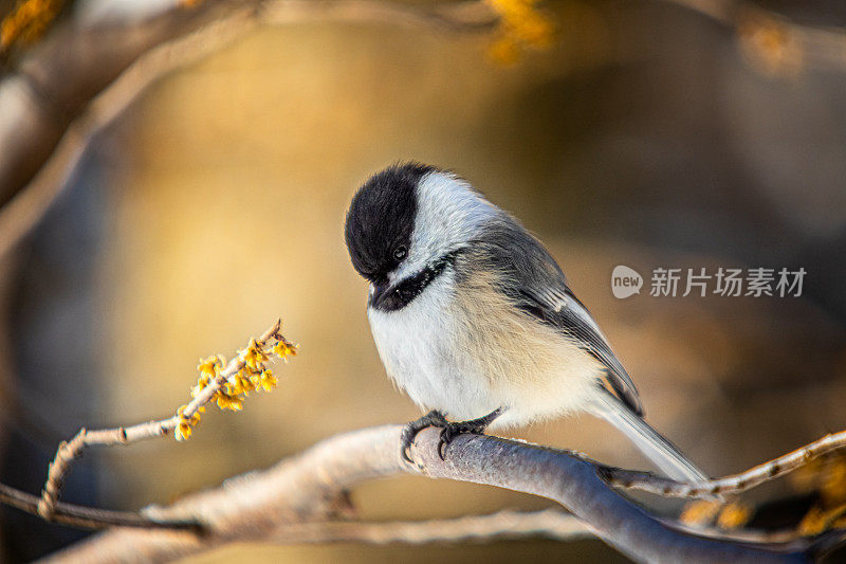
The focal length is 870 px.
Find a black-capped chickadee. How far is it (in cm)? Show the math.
Pixel: (481, 315)
Edges: (354, 198), (703, 477)
Size in pixels = sqrt((703 - 354)^2 + (477 - 198)^2) = 447 px
Physical size ≈ 11.5 cm
Depth = focal length * physical size / size in pixels = 870 * 11.5 / 447 = 22.4 cm
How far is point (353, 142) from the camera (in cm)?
30.4
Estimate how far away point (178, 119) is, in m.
0.321
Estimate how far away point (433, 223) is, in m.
0.215
